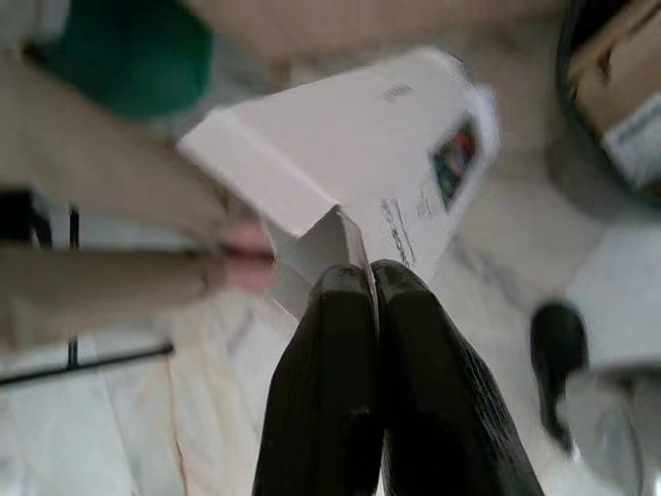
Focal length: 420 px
[request] Let me know the depth of the spot at (72, 185).
[reply] Roughly 15.4 inches
[request] Distance from the spot at (114, 181) to the spot at (398, 100)?
[reply] Roughly 13.4 inches
[request] How distant is the spot at (539, 288) from the spot at (219, 382)?
[reply] Roughly 23.4 inches
[request] For this image, determine the depth of the spot at (44, 160).
[reply] Roughly 14.0 inches
[request] How far into the scene is the spot at (114, 181), counting from the camera?
[reply] Roughly 16.5 inches
